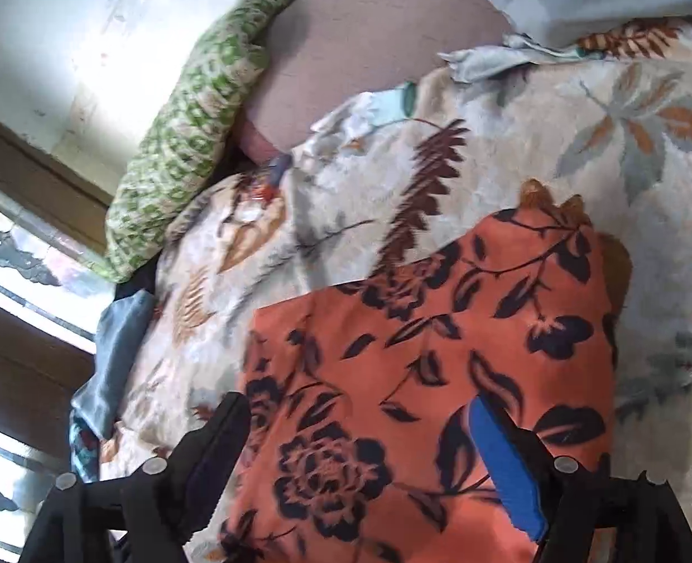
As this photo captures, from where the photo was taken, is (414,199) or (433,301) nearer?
(433,301)

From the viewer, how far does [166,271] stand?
67.9 cm

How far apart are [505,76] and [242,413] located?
1.341 feet

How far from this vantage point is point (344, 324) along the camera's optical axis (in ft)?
0.72

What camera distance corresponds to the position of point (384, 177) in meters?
0.36

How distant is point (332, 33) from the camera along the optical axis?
414mm

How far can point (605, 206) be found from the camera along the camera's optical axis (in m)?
0.19

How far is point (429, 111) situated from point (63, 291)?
1.31 meters

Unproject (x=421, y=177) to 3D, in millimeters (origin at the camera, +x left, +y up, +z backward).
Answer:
(-74, 105, -326)

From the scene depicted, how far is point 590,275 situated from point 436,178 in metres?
0.20

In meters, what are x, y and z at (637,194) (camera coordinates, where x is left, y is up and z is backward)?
(-0.208, 0.066, -0.174)

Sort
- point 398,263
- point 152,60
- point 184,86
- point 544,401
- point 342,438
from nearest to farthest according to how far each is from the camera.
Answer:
1. point 544,401
2. point 342,438
3. point 398,263
4. point 184,86
5. point 152,60

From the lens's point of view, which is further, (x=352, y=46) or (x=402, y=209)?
(x=352, y=46)

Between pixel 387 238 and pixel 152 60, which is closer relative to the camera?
pixel 387 238

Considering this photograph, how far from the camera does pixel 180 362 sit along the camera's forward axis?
18.33 inches

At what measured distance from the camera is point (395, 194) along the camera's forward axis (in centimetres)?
33.8

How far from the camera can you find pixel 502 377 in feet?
0.46

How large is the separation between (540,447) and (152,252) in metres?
0.82

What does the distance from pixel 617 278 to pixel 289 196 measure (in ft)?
1.28

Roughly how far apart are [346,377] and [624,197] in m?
0.23

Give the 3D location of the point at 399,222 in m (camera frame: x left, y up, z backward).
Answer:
(-0.050, 0.056, -0.318)

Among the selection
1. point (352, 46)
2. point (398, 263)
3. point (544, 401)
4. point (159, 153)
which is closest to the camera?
point (544, 401)

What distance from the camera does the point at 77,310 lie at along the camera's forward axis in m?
0.99
